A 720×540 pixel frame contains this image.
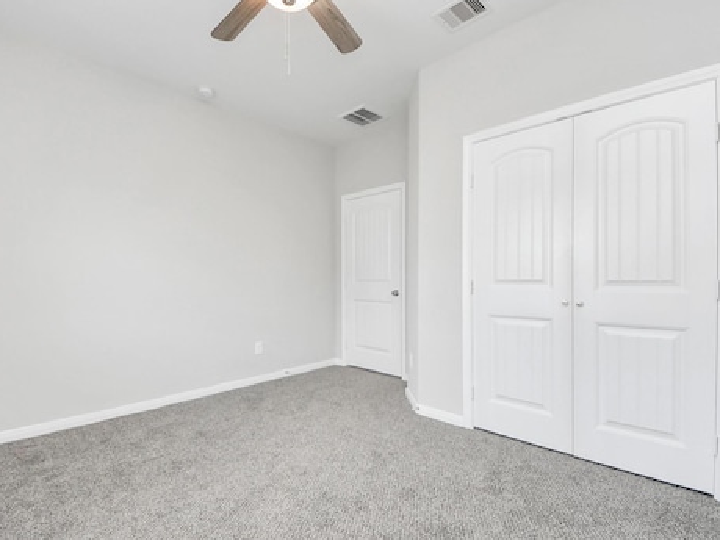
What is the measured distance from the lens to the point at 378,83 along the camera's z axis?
10.6 ft

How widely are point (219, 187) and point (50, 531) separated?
2.81 m

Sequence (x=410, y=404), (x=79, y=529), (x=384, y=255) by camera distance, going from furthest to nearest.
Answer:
(x=384, y=255), (x=410, y=404), (x=79, y=529)

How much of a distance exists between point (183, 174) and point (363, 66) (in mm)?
1763

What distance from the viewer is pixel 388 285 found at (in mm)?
4166

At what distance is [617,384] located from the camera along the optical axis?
7.38 ft

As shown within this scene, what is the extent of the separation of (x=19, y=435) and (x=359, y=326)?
319 cm

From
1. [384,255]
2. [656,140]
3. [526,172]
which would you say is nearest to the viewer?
[656,140]

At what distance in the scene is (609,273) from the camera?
2.28m

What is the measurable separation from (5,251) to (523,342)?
3454 millimetres

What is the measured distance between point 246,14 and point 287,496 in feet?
7.87

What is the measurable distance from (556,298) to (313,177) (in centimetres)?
291

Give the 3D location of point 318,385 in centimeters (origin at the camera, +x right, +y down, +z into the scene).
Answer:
(-44, 116, 363)

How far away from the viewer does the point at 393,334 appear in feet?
13.5

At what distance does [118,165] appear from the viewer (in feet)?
9.03

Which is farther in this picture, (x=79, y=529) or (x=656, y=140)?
(x=656, y=140)

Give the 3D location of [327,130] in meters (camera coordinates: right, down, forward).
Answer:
(-0.40, -1.54, 4.17)

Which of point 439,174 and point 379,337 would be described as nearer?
point 439,174

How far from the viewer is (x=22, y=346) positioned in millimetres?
2233

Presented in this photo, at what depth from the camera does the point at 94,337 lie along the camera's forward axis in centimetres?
259

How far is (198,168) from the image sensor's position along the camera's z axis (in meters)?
3.29

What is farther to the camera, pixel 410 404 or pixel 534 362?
pixel 410 404

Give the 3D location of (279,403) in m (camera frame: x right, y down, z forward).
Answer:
(-0.72, 1.15, 3.11)
